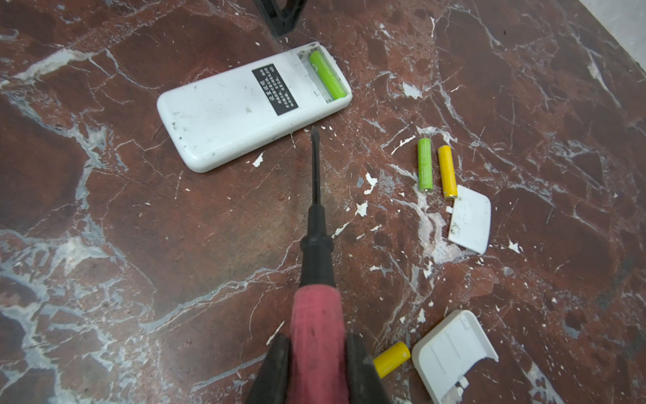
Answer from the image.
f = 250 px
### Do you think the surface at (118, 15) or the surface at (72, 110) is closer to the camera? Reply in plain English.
Closer: the surface at (72, 110)

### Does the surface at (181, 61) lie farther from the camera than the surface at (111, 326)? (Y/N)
Y

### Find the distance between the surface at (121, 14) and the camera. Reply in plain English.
It's 178 mm away.

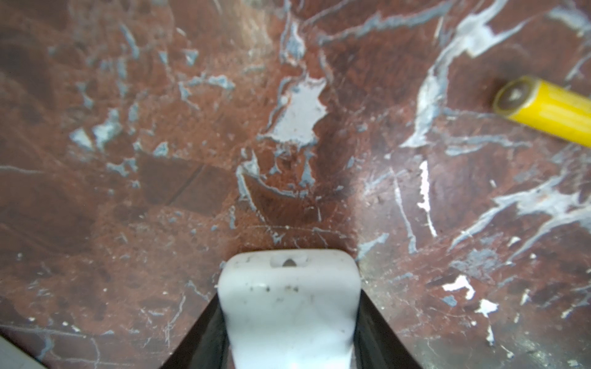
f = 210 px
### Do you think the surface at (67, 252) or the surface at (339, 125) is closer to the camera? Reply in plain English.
Closer: the surface at (339, 125)

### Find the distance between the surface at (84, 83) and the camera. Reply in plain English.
It's 61 mm away.

